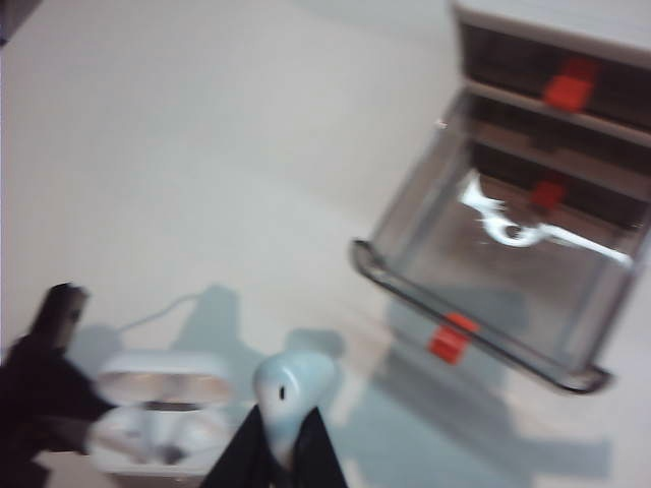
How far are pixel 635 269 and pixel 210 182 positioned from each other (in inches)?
13.25

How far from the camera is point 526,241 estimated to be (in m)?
0.321

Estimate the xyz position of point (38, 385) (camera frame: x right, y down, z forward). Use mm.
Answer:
(-111, 55, 176)

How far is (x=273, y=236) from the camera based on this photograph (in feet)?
1.261

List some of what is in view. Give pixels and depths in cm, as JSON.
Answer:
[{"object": "wireless earphone", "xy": [290, 391], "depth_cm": 8.9}]

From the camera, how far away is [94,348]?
15.49 inches

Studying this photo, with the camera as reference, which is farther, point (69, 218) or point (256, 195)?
point (69, 218)

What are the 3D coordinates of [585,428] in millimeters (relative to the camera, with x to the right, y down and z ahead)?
(147, 108, 269)

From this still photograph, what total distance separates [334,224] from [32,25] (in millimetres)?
557

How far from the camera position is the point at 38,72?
578mm

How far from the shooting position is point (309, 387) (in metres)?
0.091

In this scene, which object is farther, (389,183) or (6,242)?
(6,242)

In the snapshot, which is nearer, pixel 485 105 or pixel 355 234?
pixel 485 105

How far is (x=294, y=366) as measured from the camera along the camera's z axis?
0.092 meters

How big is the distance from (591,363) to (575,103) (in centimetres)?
11.5

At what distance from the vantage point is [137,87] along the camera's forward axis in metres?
0.508

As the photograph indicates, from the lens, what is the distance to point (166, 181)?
443 mm

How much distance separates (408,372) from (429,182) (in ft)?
0.418
